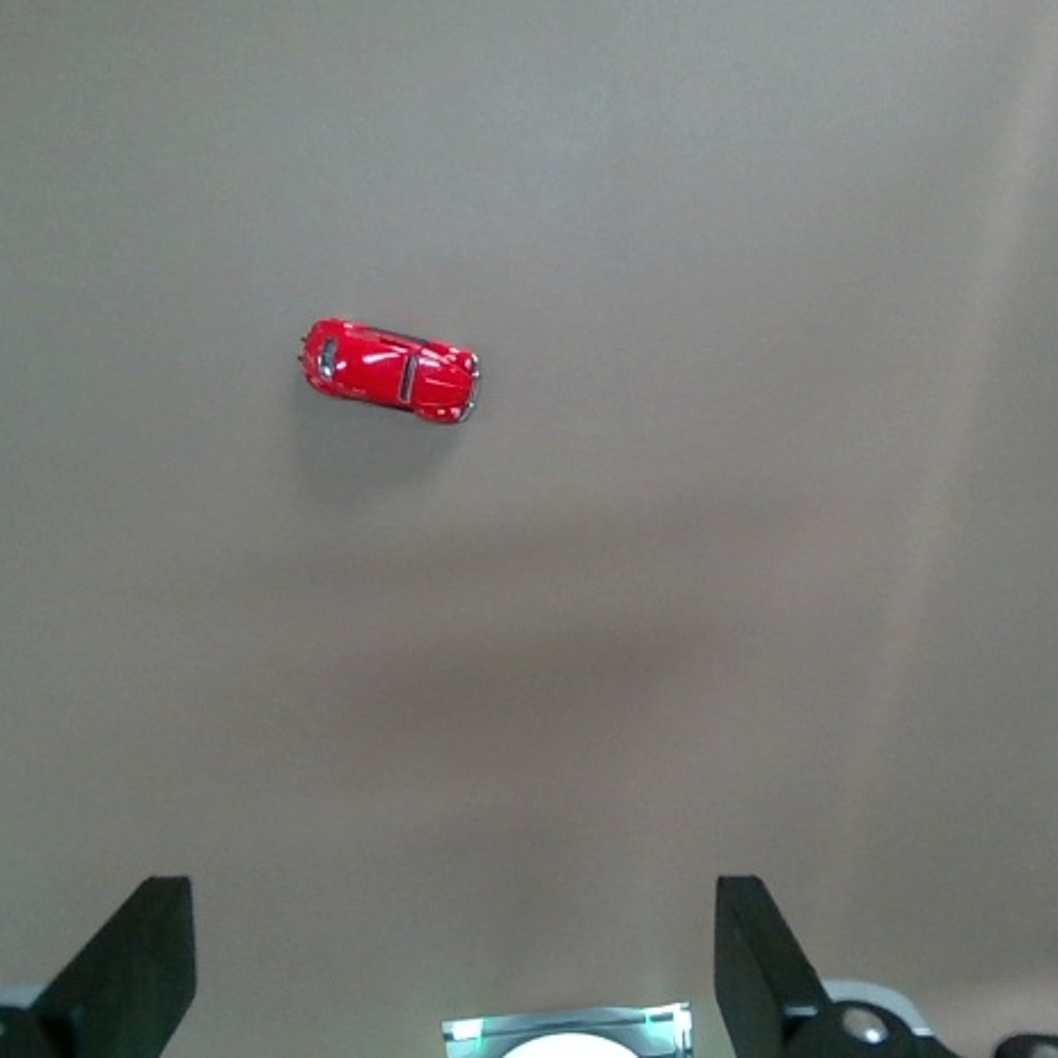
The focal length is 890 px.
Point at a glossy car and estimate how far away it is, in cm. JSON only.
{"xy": [351, 360], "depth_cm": 53.4}
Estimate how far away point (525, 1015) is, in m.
0.688
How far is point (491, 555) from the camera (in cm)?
59.8
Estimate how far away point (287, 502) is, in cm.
59.0
